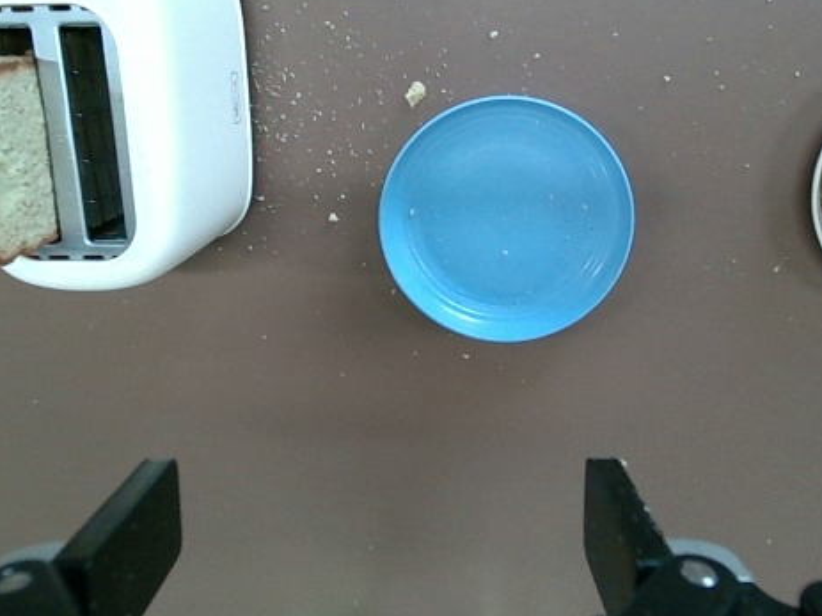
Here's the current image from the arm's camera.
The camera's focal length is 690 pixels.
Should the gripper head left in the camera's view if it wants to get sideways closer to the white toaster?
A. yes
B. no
A
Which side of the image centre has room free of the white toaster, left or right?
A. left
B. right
B
